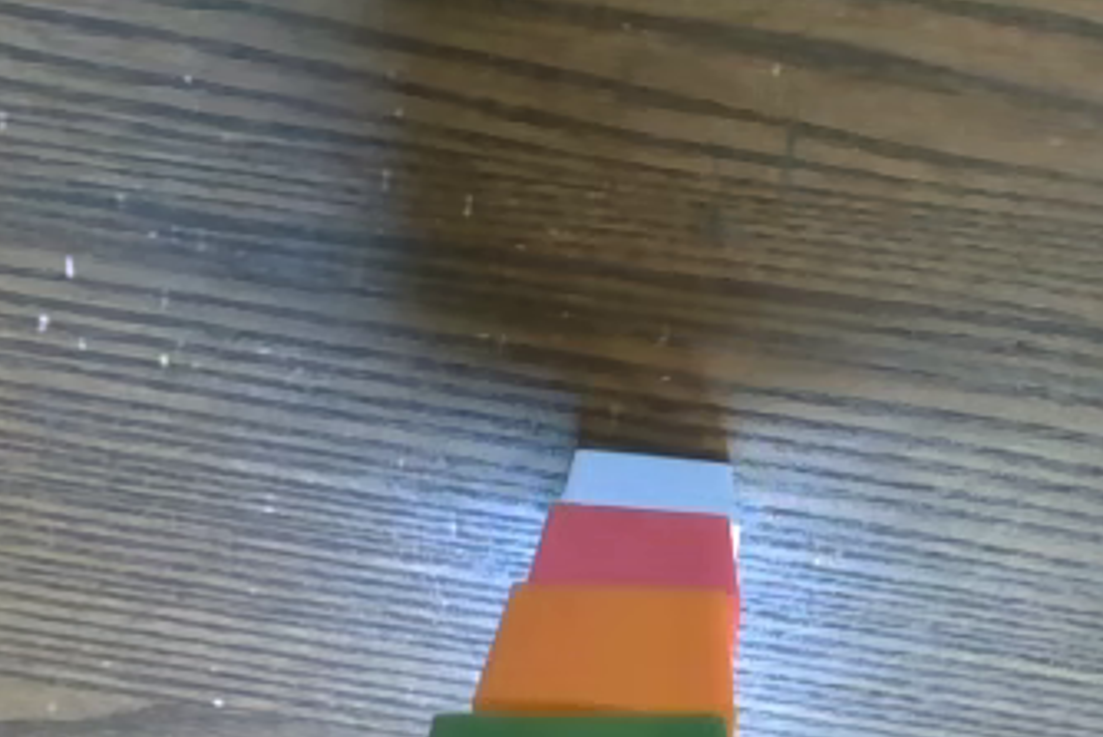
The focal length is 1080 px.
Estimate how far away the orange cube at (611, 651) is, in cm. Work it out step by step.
True size: about 2.5 cm
Edges: (497, 642), (731, 661)
Size in the image = sqrt((731 - 497)^2 + (661 - 642)^2) = 235 px
Depth = focal length * true size / size in the image = 1080 * 2.5 / 235 = 11.5 cm
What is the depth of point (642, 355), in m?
0.172
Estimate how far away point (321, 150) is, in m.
0.164
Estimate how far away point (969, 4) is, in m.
0.150
